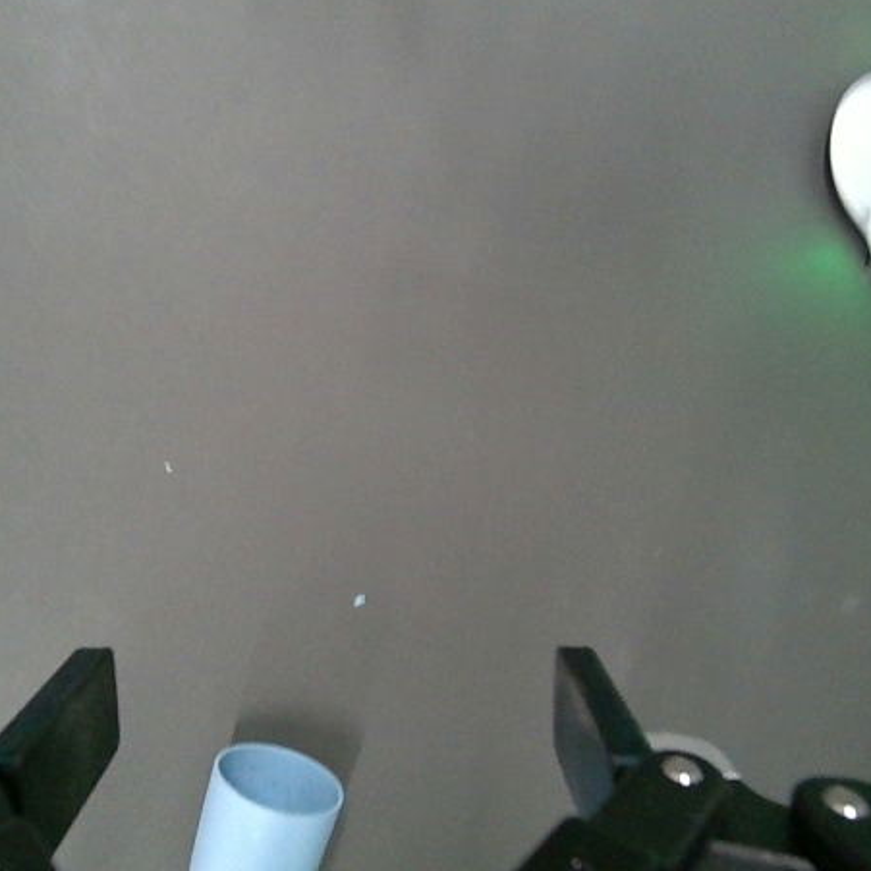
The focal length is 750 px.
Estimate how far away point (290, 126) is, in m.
0.506
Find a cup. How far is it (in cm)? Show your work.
Pixel: (271, 812)
Edge pixels: (205, 801), (333, 831)
Apparent size = sqrt((333 - 205)^2 + (831 - 801)^2) = 131 px
Actual size: about 7.2 cm
Distance from the camera = focal length * actual size / apparent size = 750 * 7.2 / 131 = 41.2 cm
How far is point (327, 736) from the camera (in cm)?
48.0
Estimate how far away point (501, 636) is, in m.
0.511
